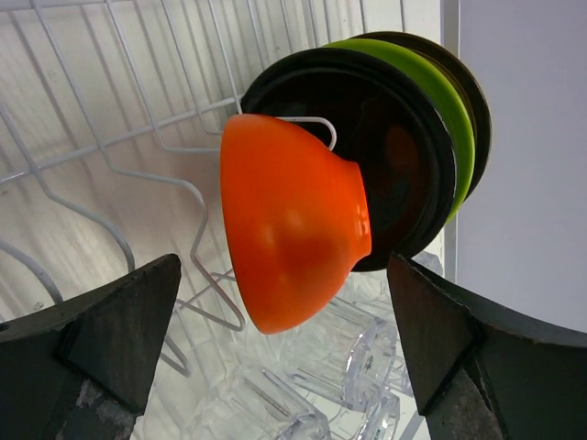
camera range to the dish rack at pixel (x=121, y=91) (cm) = 20
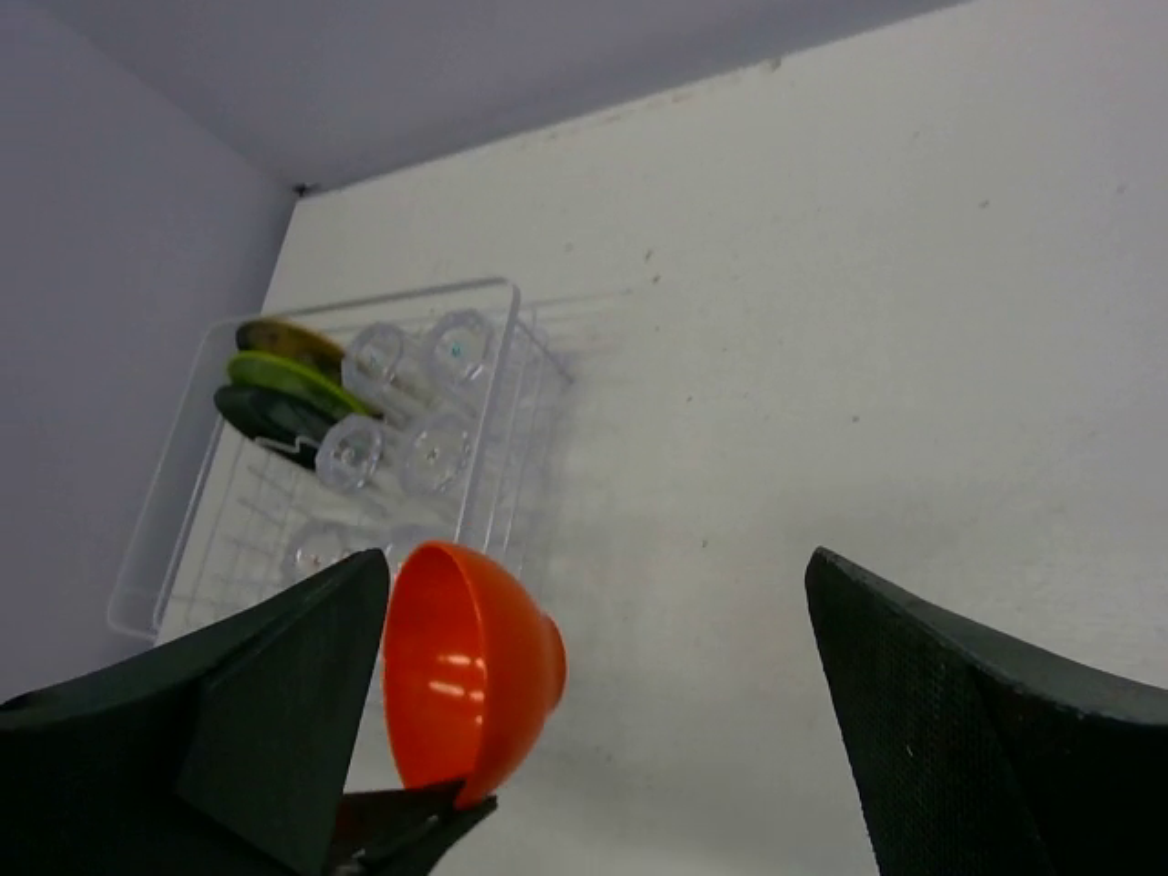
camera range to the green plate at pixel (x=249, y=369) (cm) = 61
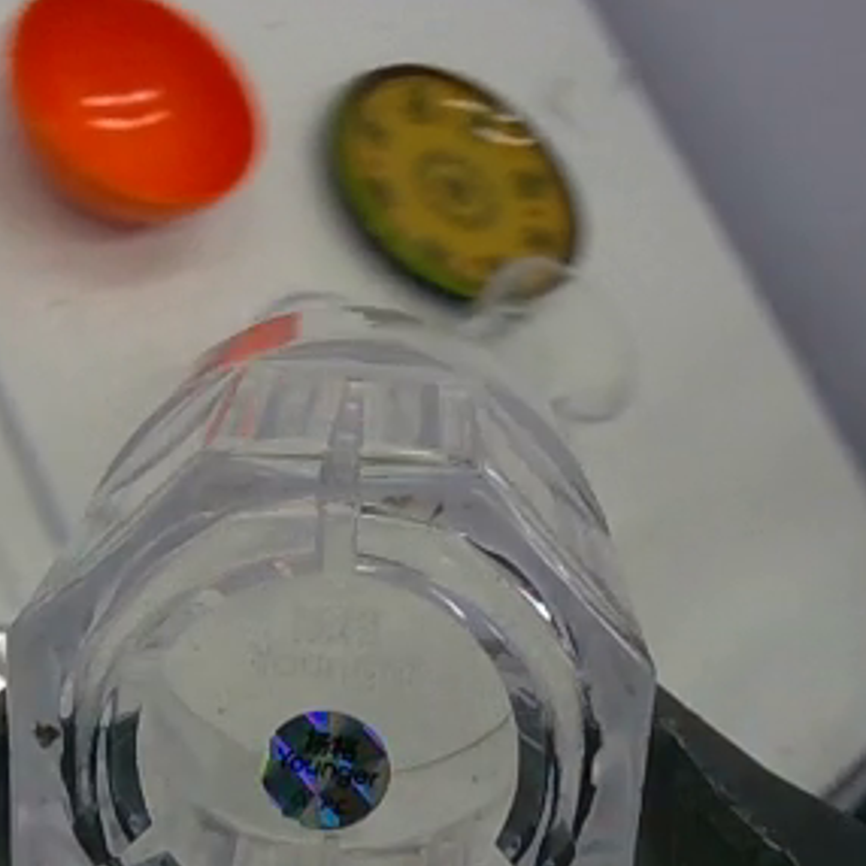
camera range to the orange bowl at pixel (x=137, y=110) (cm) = 53
